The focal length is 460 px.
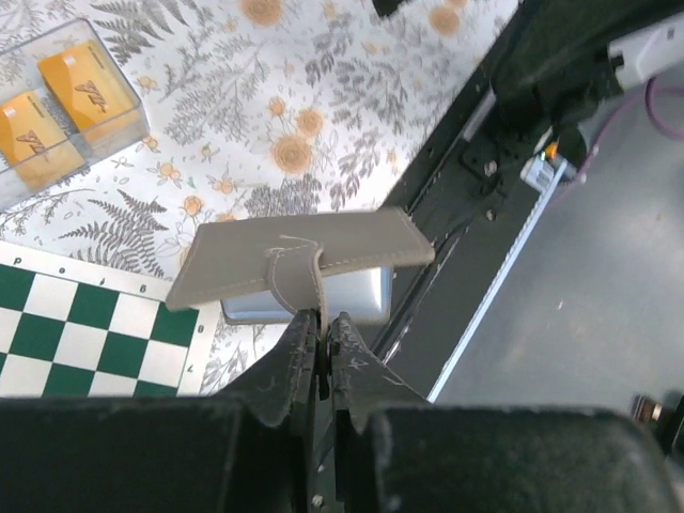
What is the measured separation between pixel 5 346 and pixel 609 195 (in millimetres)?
673

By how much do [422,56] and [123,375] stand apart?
1.552ft

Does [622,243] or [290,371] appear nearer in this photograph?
[290,371]

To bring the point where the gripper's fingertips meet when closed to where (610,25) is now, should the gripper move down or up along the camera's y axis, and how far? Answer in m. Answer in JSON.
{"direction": "up", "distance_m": 0.096}

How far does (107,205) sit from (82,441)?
1.490ft

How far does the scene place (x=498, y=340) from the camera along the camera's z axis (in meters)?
0.51

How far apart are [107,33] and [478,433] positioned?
1.792 ft

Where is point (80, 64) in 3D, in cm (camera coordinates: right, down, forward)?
(-23.7, -17.4, 40.9)

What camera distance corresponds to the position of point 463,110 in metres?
0.55

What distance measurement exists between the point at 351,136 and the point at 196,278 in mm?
362

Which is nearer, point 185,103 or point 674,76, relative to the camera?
point 185,103

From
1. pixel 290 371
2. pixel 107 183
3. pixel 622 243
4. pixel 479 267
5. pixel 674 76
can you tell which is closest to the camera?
pixel 290 371

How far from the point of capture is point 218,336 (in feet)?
1.44

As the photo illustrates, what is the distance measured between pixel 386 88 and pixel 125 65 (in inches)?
10.93

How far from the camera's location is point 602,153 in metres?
0.59

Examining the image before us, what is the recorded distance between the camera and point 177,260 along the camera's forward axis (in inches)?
17.31

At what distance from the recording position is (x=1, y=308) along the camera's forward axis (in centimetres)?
39.4

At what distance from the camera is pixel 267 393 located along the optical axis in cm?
7.9

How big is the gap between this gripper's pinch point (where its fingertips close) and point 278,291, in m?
0.02

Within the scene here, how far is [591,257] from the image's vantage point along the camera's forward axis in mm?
557

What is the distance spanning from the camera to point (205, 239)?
0.20m

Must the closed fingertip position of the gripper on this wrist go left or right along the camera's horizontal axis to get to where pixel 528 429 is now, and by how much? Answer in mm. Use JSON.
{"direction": "right", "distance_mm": 19}

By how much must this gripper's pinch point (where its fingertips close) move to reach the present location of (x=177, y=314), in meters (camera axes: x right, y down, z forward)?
(-0.150, 0.035, 0.281)

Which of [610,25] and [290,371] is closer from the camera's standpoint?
[290,371]

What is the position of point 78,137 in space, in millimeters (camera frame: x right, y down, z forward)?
(-221, -100, 378)

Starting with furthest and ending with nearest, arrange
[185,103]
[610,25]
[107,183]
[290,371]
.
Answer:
[185,103]
[107,183]
[610,25]
[290,371]

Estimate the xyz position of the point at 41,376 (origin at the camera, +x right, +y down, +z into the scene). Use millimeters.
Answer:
(-265, 106, 393)
